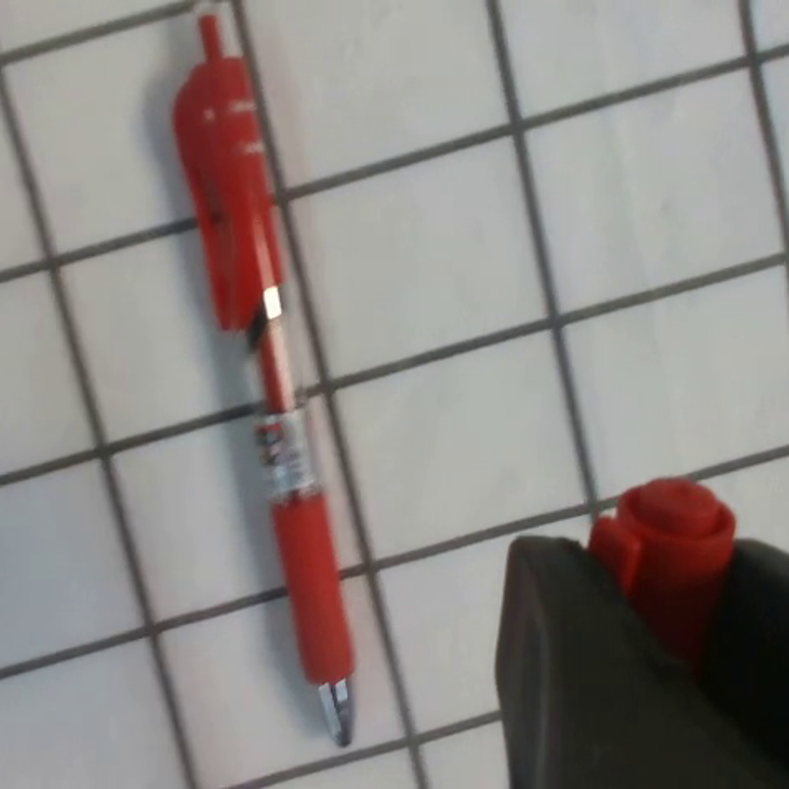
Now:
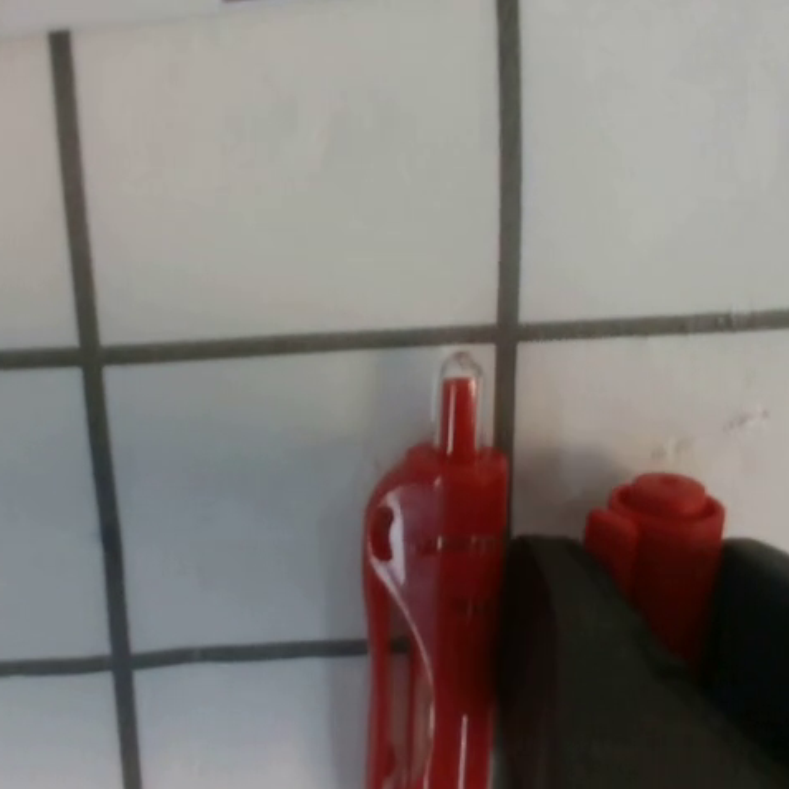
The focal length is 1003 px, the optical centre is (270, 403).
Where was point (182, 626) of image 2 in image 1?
[90, 259]
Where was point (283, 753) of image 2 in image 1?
[176, 333]
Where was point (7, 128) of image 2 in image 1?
out of view
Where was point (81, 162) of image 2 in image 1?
out of view
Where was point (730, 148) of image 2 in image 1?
out of view
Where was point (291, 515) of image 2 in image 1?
[141, 167]
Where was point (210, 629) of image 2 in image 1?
[108, 257]
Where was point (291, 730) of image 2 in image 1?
[177, 316]
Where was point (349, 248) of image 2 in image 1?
out of view
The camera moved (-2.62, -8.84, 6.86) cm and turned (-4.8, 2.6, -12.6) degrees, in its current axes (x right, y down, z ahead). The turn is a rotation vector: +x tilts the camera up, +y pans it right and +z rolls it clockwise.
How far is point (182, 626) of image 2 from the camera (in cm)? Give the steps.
Match in image 1: (90, 259)
Lens distortion: small
With the camera's turn undone = (90, 259) rotated by (4.8, -2.6, 12.6) degrees = (86, 129)
Disparity in y = 129 - 626 = -497 px
Pixels from centre = 129 - 403 = -274 px
Depth = (focal length * move down - pixels from centre * move ahead) / disparity = (1003 * (-8.84) - (-274) * 6.86) / (-497) = (-8866.52 - (-1879.64)) / (-497) = -6986.88 / (-497) = 14.1 cm
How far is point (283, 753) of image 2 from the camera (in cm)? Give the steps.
Match in image 1: (176, 333)
Lens distortion: small
With the camera's turn undone = (176, 333) rotated by (4.8, -2.6, 12.6) degrees = (156, 224)
Disparity in y = 224 - 753 = -529 px
Pixels from centre = 224 - 403 = -179 px
Depth = (focal length * move down - pixels from centre * move ahead) / disparity = (1003 * (-8.84) - (-179) * 6.86) / (-529) = (-8866.52 - (-1227.94)) / (-529) = -7638.58 / (-529) = 14.4 cm
